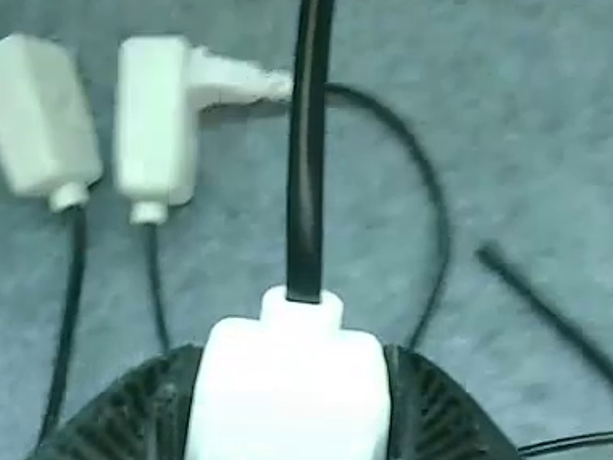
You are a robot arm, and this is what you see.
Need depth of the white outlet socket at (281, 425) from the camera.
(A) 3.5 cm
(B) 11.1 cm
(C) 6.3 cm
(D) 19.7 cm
(B)
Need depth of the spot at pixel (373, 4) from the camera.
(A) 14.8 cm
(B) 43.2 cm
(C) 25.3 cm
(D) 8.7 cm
(C)
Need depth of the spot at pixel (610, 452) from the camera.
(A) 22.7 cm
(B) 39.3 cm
(A)
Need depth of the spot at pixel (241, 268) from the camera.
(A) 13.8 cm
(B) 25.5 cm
(B)
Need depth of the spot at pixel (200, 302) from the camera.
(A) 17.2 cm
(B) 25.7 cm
(B)
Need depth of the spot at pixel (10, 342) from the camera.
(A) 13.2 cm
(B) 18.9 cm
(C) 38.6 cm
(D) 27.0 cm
(D)
